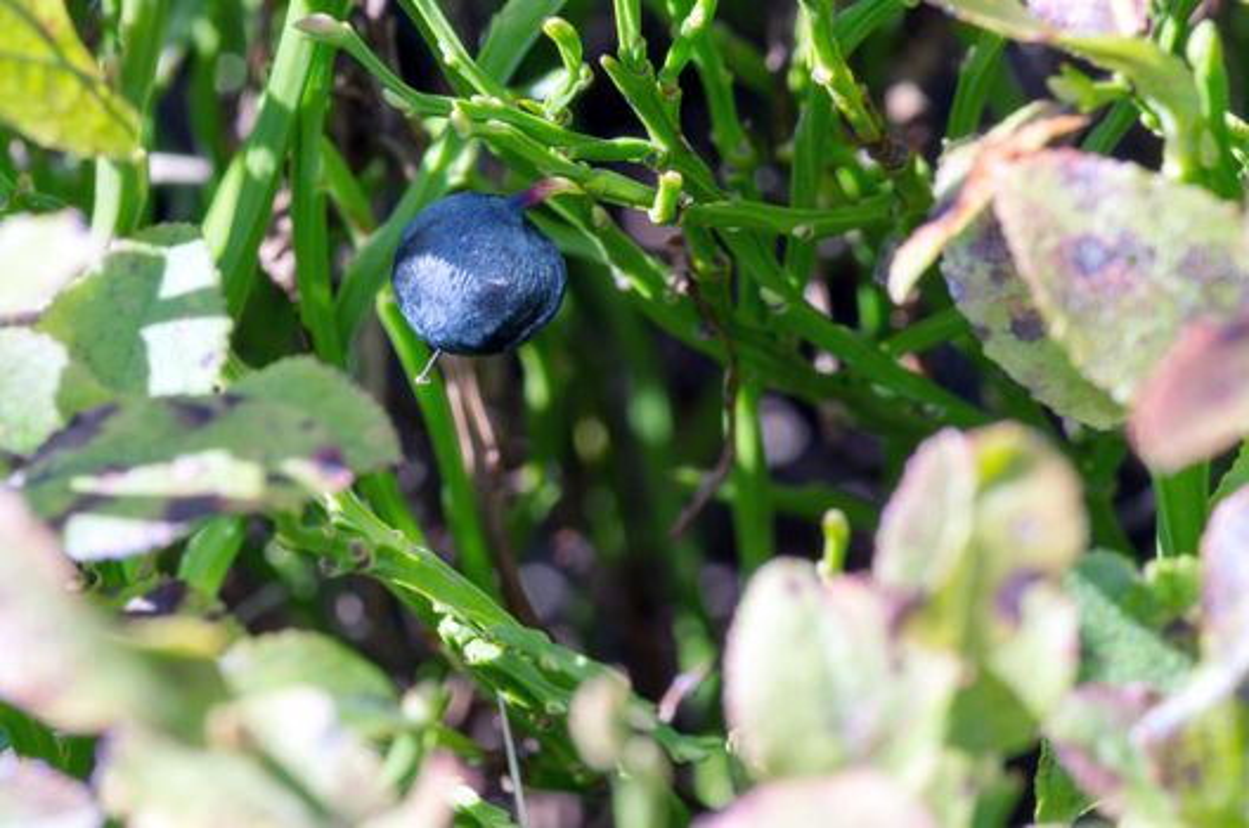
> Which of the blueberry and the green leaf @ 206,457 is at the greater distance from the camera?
The blueberry.
